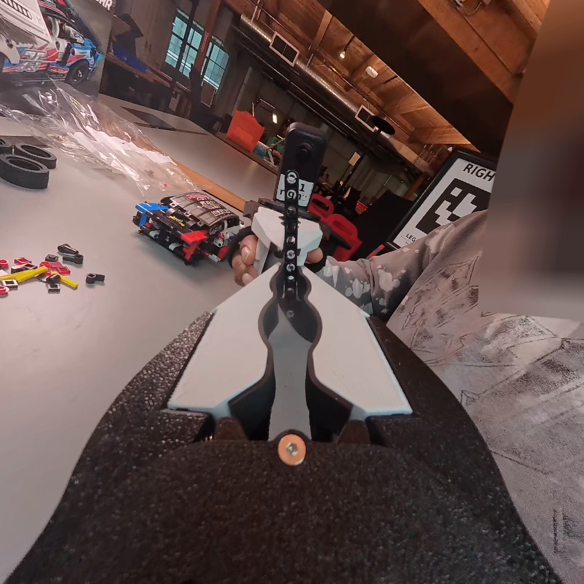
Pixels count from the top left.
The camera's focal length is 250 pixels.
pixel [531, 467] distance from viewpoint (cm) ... 17.9
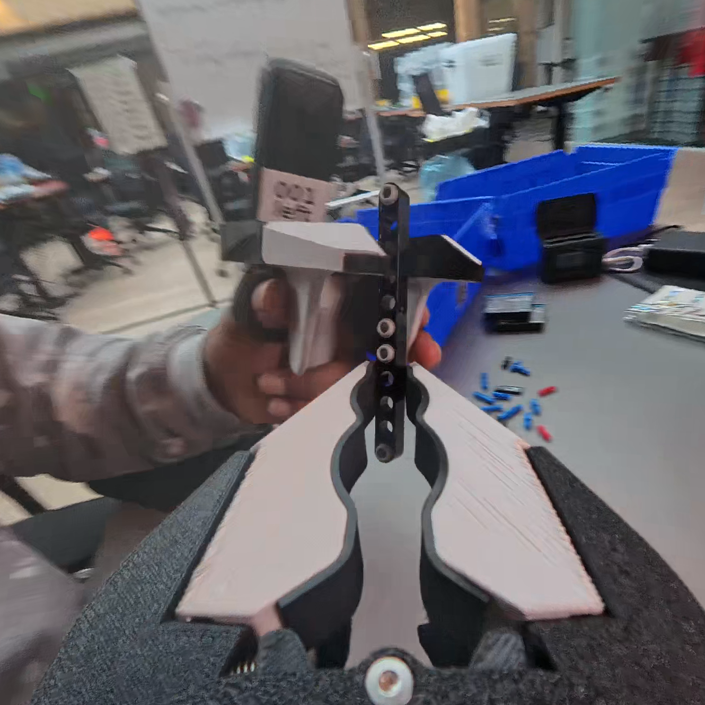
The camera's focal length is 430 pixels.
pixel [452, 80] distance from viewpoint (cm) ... 420.8
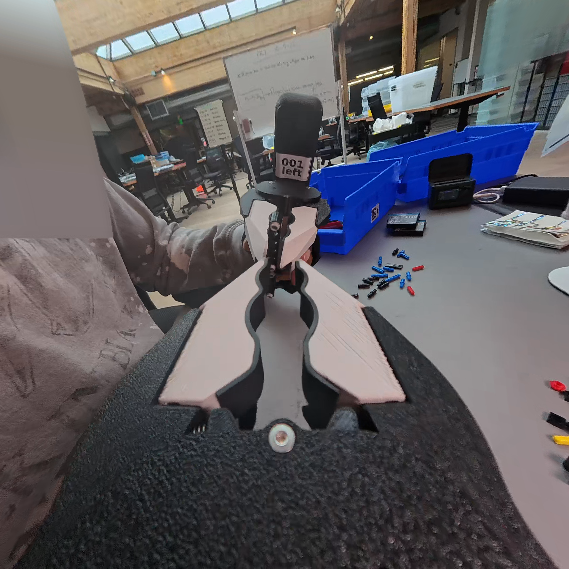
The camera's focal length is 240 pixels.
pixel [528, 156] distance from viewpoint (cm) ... 274.6
